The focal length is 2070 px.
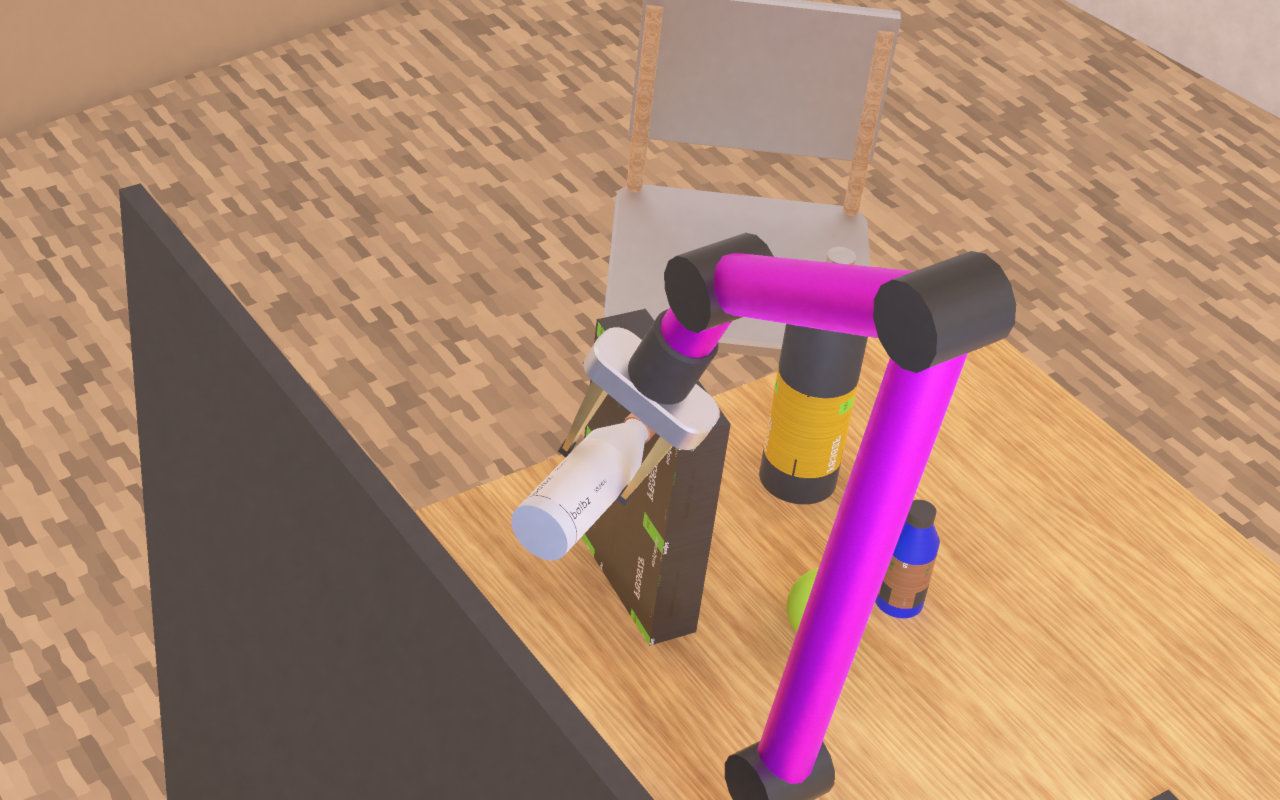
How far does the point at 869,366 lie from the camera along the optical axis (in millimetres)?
2498

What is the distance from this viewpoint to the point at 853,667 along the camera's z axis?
2.117m

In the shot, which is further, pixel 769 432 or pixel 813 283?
pixel 769 432

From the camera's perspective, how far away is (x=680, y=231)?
3.518 m

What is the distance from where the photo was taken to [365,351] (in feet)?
12.847

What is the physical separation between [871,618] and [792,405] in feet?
0.792

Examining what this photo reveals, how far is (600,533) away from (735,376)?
5.975ft

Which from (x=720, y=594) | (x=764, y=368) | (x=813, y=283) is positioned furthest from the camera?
(x=764, y=368)

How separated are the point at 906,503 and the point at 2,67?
320.4cm

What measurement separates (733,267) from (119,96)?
3145 millimetres

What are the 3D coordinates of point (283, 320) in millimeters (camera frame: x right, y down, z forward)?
(-682, -152, 3963)

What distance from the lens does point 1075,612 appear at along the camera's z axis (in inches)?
86.99

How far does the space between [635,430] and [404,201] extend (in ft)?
8.062

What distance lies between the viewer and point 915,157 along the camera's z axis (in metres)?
4.618

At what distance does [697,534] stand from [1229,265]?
2699 millimetres

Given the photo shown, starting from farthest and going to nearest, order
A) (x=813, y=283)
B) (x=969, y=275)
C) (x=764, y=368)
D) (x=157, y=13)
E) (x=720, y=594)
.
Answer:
(x=157, y=13) > (x=764, y=368) > (x=720, y=594) > (x=813, y=283) > (x=969, y=275)

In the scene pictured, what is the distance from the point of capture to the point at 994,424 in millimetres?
2437

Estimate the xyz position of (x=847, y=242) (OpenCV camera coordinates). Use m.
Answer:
(0.355, -0.269, 3.541)

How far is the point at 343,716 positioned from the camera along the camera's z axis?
5.611 ft

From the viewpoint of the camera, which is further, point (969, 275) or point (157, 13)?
point (157, 13)

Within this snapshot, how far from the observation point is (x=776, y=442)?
2263 millimetres

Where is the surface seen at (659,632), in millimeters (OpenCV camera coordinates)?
(20, 236, 2105)
